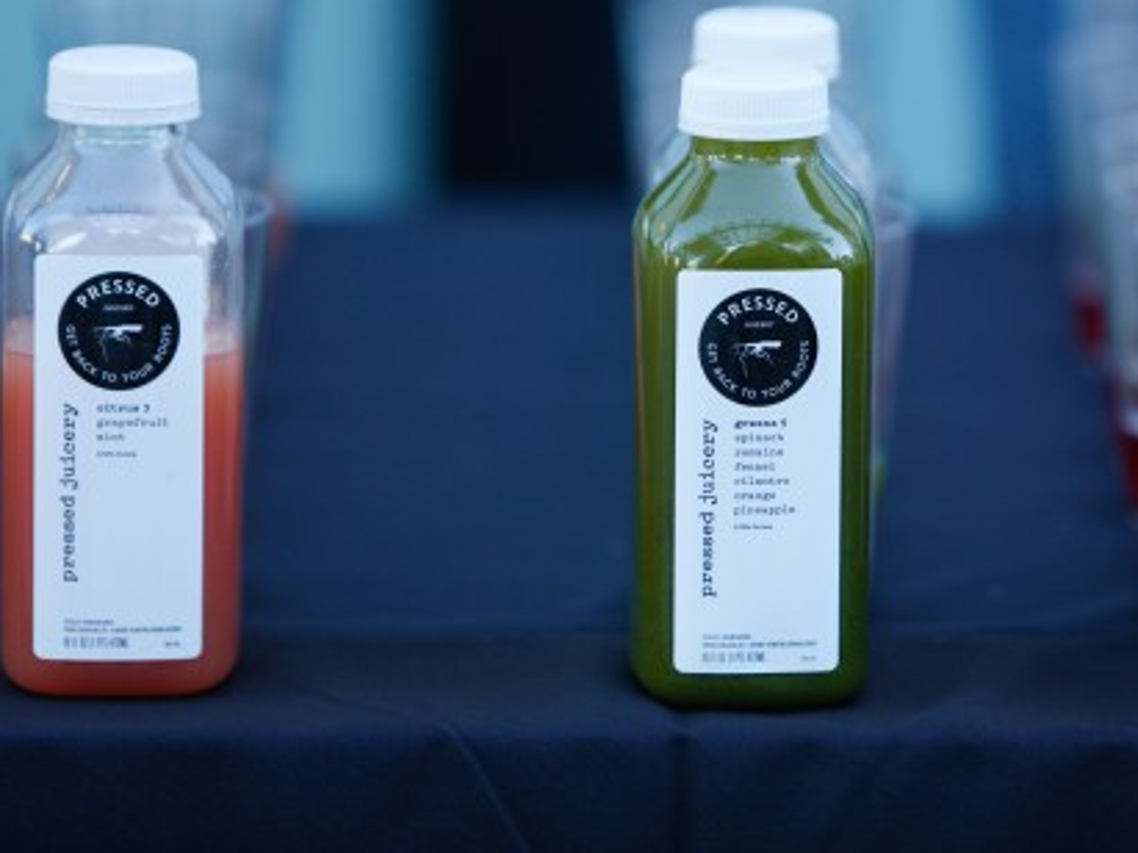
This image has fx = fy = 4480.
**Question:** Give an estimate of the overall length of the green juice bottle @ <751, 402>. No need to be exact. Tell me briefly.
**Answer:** Around 0.2 metres long.

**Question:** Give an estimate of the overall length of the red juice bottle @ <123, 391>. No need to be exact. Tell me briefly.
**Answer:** Maybe 0.2 metres.

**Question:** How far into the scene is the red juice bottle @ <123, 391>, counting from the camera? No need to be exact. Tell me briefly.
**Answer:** Its depth is about 1.2 metres.

